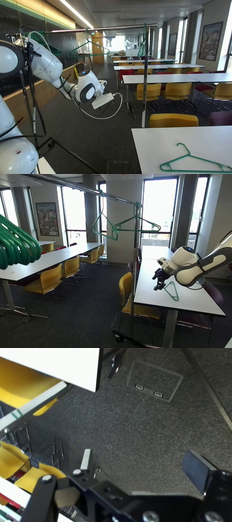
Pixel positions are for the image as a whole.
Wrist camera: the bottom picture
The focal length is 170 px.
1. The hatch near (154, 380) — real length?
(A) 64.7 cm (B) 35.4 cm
B
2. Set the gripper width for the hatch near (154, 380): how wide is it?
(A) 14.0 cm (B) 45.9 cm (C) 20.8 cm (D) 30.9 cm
C
